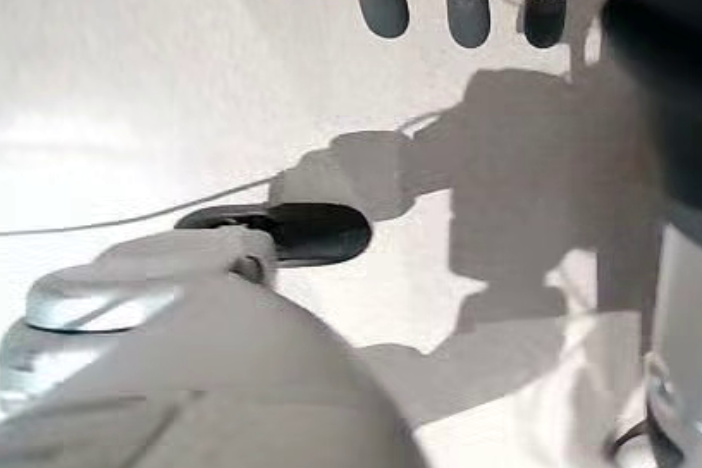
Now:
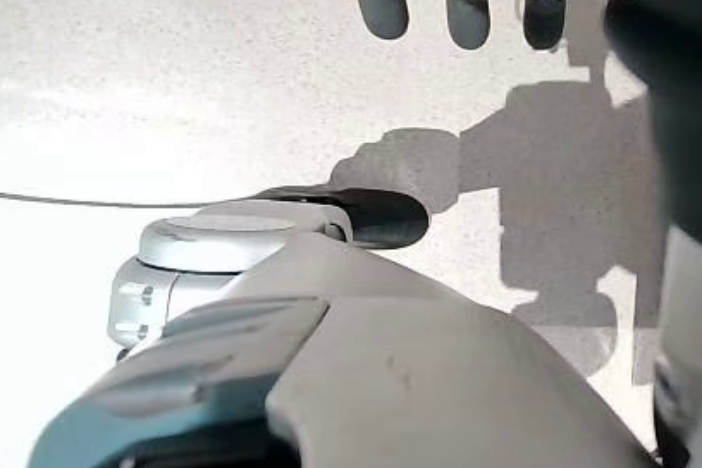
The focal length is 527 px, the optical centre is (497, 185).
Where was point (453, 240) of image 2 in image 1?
[400, 244]
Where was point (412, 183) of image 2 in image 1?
[355, 192]
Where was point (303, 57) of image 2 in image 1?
[224, 69]
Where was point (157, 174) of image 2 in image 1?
[77, 207]
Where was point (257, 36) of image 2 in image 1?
[171, 51]
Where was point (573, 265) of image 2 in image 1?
[531, 258]
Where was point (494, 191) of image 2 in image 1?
[443, 191]
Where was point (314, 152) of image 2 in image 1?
[246, 168]
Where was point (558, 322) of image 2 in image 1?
[521, 317]
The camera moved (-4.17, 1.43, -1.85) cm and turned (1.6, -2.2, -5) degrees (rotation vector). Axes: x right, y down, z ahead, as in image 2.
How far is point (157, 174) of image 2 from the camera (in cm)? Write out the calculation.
Match in image 1: (77, 207)
Lens distortion: too large to triangulate
Depth by eye ≈ 62.4 cm
